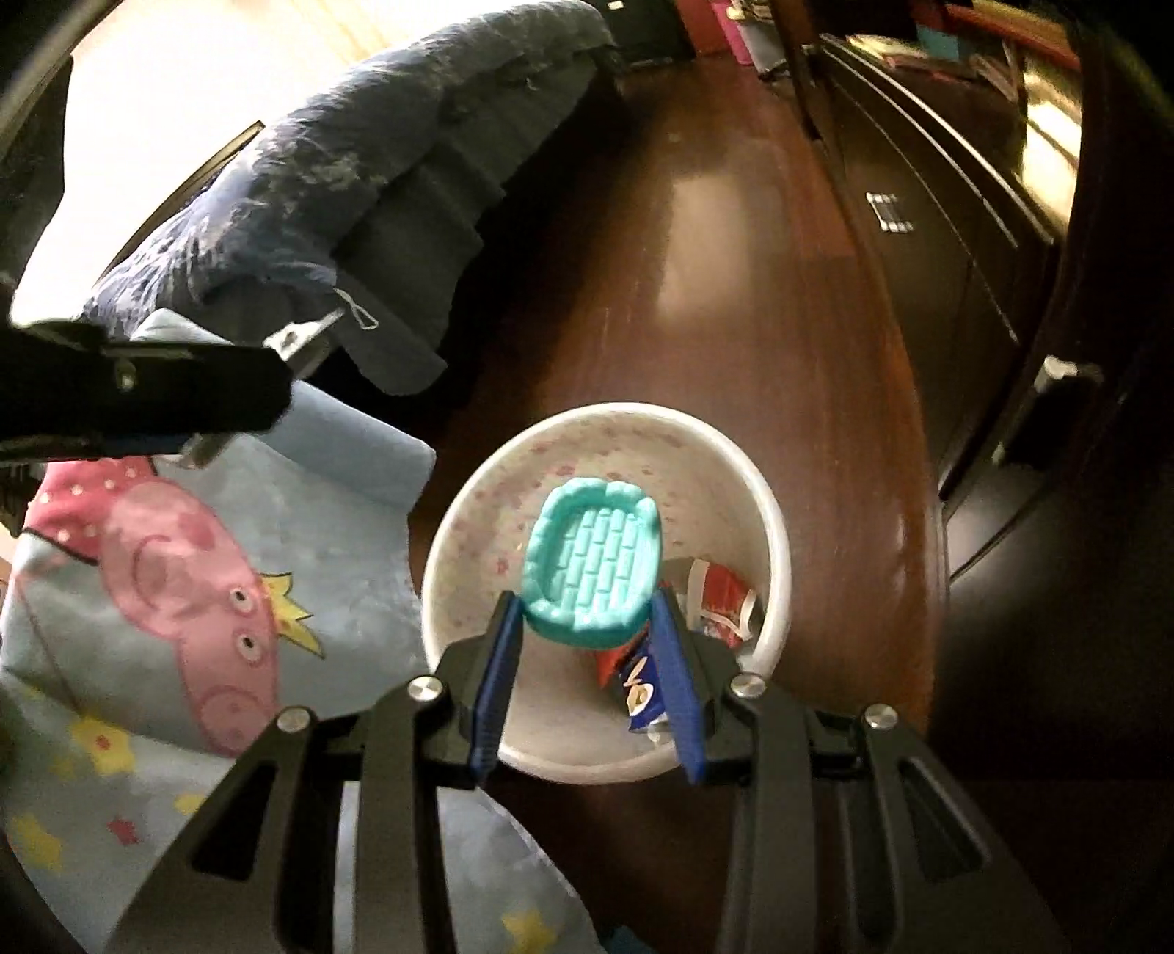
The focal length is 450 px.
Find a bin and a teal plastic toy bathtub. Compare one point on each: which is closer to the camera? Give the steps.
Bin: pixel (470, 544), depth ≈ 30.5 cm
Teal plastic toy bathtub: pixel (591, 566), depth ≈ 13.3 cm
Comparison: 13.3 < 30.5
Closer: teal plastic toy bathtub
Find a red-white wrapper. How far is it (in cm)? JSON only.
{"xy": [723, 599], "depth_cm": 40.0}
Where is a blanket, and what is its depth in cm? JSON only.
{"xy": [221, 573], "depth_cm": 18.5}
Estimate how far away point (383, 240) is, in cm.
51.8
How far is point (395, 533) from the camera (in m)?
0.41
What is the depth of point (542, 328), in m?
0.77
